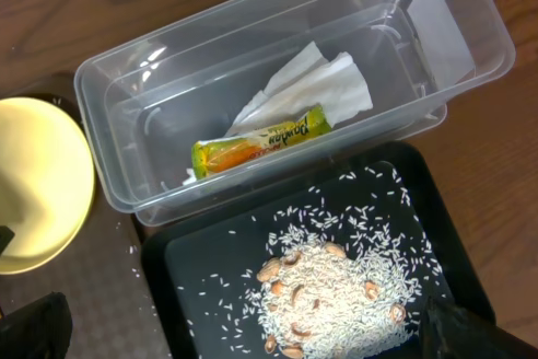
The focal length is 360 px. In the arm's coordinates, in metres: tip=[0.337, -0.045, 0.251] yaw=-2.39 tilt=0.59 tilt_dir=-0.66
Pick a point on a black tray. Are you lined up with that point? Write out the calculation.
Black tray: at (194, 251)
Spot straight below the gripper: (269, 272)
Error right in the picture ~ -0.075 m
Error up in the picture ~ 0.019 m
Picture right, in the arm's axes = (cos(yaw), sin(yaw)) = (cos(-2.39), sin(-2.39)) = (-0.731, -0.683)
Picture up, in the arm's axes = (-sin(yaw), cos(yaw)) = (0.683, -0.731)
Move = error right * picture right + error up * picture up = -0.075 * (-0.731, -0.683) + 0.019 * (0.683, -0.731) = (0.068, 0.037) m
New position = tip + move = (0.337, -0.045) + (0.068, 0.037) = (0.405, -0.008) m
Distance to move = sqrt(0.068**2 + 0.037**2) = 0.077 m
Lined up (within 0.02 m)? 0.077 >= 0.02, so no
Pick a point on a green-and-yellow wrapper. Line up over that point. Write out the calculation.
Green-and-yellow wrapper: at (220, 153)
Spot straight below the gripper: (269, 272)
Error right in the picture ~ -0.043 m
Error up in the picture ~ 0.109 m
Picture right, in the arm's axes = (cos(yaw), sin(yaw)) = (cos(-2.39), sin(-2.39)) = (-0.731, -0.683)
Picture up, in the arm's axes = (-sin(yaw), cos(yaw)) = (0.683, -0.731)
Move = error right * picture right + error up * picture up = -0.043 * (-0.731, -0.683) + 0.109 * (0.683, -0.731) = (0.106, -0.050) m
New position = tip + move = (0.337, -0.045) + (0.106, -0.050) = (0.443, -0.095) m
Distance to move = sqrt(0.106**2 + (-0.050)**2) = 0.117 m
Lined up to begin with (within 0.02 m)? 0.117 >= 0.02, so no
